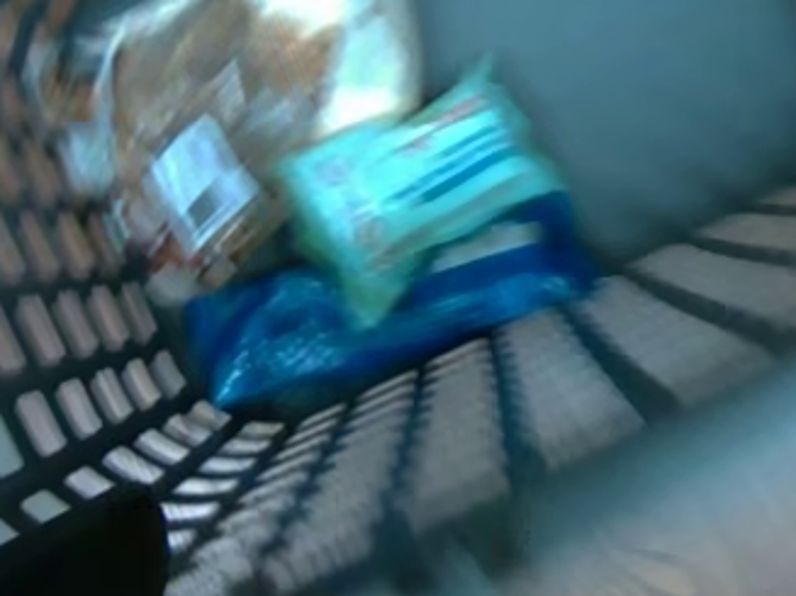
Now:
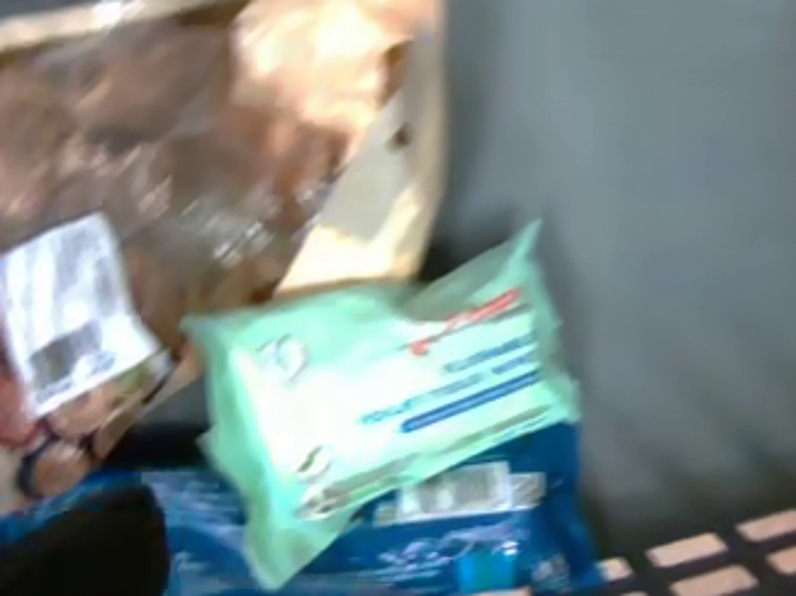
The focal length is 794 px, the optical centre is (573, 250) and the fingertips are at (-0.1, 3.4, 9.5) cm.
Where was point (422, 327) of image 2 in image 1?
[418, 129]
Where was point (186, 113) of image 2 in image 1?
[239, 40]
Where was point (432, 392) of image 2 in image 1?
[437, 171]
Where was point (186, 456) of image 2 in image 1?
[301, 261]
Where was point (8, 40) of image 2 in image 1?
[128, 25]
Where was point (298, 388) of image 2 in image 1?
[346, 186]
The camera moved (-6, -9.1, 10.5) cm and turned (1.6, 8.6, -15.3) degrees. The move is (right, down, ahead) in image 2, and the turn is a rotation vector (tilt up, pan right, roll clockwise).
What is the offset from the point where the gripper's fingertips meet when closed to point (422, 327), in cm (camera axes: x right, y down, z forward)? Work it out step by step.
In image 1: (418, 129)
Lens distortion: small
With the camera's turn undone = (418, 129) rotated by (-1.6, -8.6, 15.3) degrees = (329, 93)
Disparity in y = 93 − 327 = -234 px
Pixels from centre = 93 − 250 = -157 px
Depth = (focal length × move down − pixels from centre × move ahead) ÷ disparity = (794 × (-9.1) − (-157) × 10.5) ÷ (-234) = (-7225.4 − (-1648.5)) ÷ (-234) = -5576.9 ÷ (-234) = 23.8 cm
Right of the camera = (x − centre x) × depth ÷ focal length = (422 − 573) × 23.8 ÷ 794 = -4.5 cm
Down from the camera = (y − centre y) × depth ÷ focal length = (327 − 250) × 23.8 ÷ 794 = 2.3 cm
From the fingertips = (right, down, depth) − fingertips = (-4.5, 2.3, 23.8) − (-0.1, 3.4, 9.5) = (-4.4, -1.1, 14.3) cm
Would the fingertips close on that exact spot? no
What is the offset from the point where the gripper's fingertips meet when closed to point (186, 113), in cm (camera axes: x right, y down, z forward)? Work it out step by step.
In image 1: (239, 40)
Lens distortion: small
With the camera's turn undone = (239, 40) rotated by (-1.6, -8.6, 15.3) degrees = (165, -53)
Disparity in y = -53 − 113 = -166 px
Pixels from centre = -53 − 250 = -303 px
Depth = (focal length × move down − pixels from centre × move ahead) ÷ disparity = (794 × (-9.1) − (-303) × 10.5) ÷ (-166) = (-7225.4 − (-3181.5)) ÷ (-166) = -4043.9 ÷ (-166) = 24.4 cm
Right of the camera = (x − centre x) × depth ÷ focal length = (186 − 573) × 24.4 ÷ 794 = -11.9 cm
Down from the camera = (y − centre y) × depth ÷ focal length = (113 − 250) × 24.4 ÷ 794 = -4.2 cm
From the fingertips = (right, down, depth) − fingertips = (-11.9, -4.2, 24.4) − (-0.1, 3.4, 9.5) = (-11.8, -7.6, 14.9) cm
Would the fingertips close on that exact spot? no
